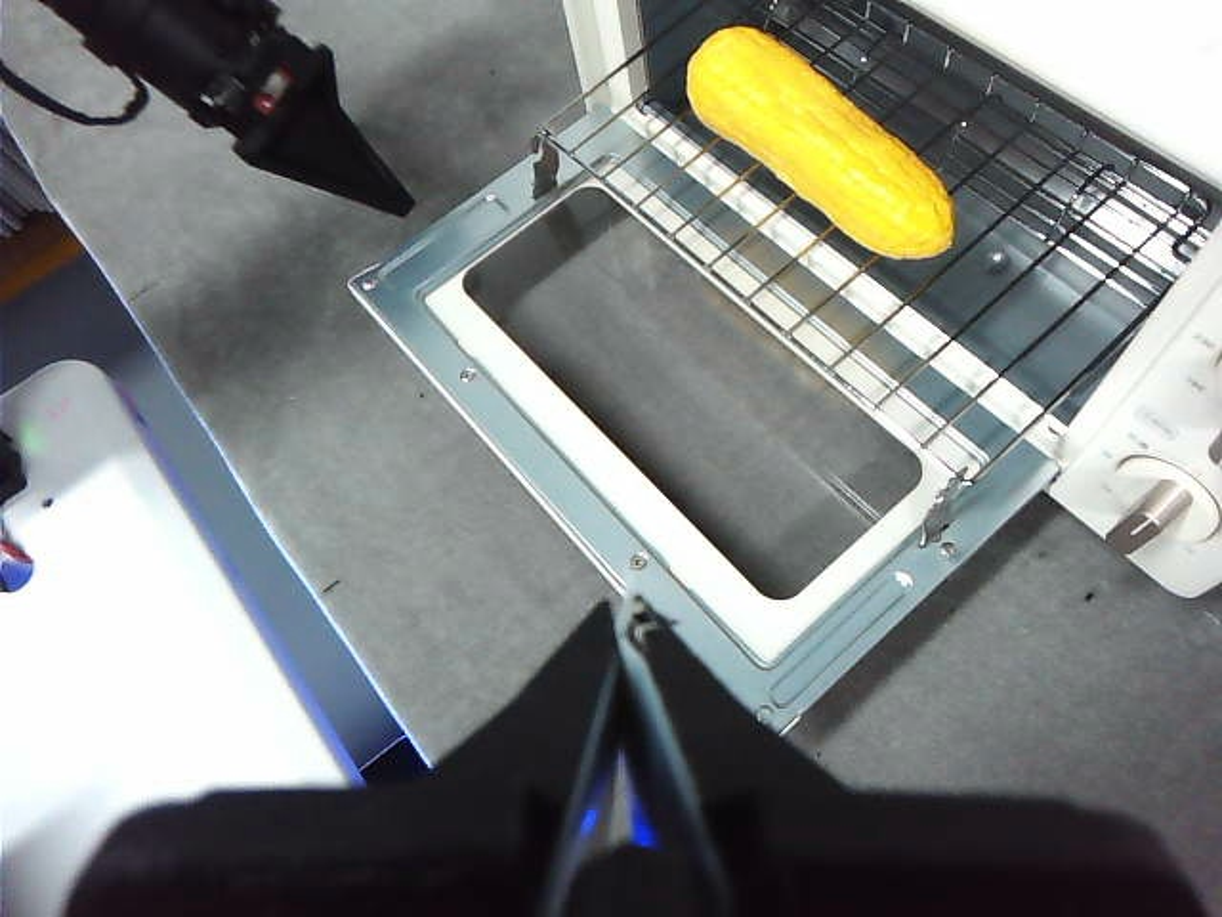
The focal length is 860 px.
- depth of the corn: 0.33 m
- the corn long side: 0.13 m
